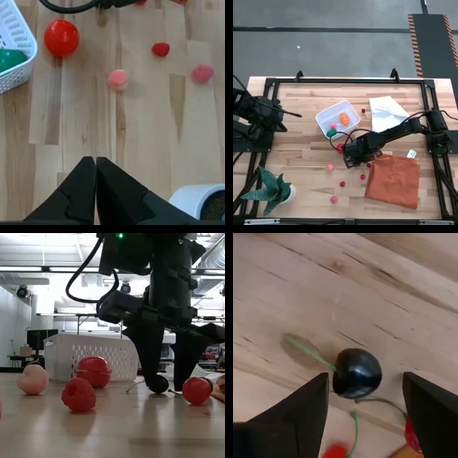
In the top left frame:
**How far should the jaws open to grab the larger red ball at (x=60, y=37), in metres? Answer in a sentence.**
The width across the larger red ball at (x=60, y=37) works out to 0.053 m.

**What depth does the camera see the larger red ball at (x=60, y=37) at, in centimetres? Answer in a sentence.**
In camera coordinates, the larger red ball at (x=60, y=37) has a depth of 38.3 cm.

